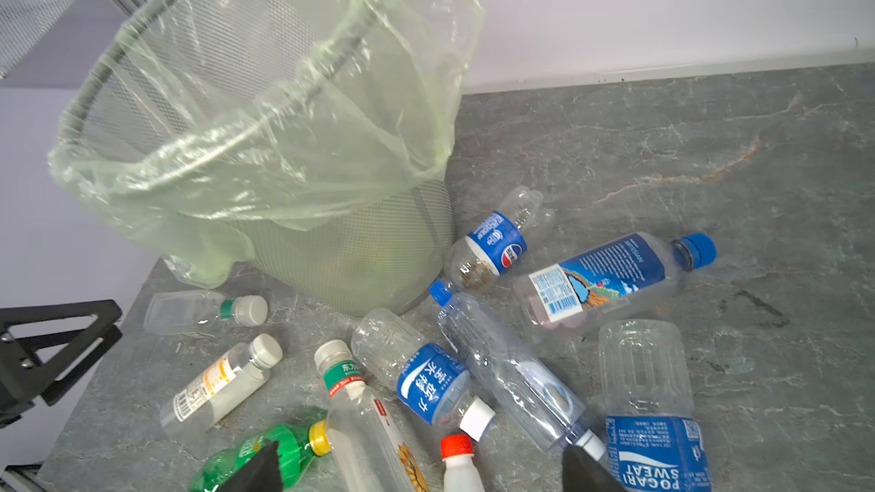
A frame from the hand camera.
Operator: Is the glossy green bottle located at [303, 445] to the left of the parallel jaws?
Robot: yes
Operator: Would the gripper fingertips undershoot the glossy green bottle located at [303, 445] given a forward move of 0.32 m?
Robot: no
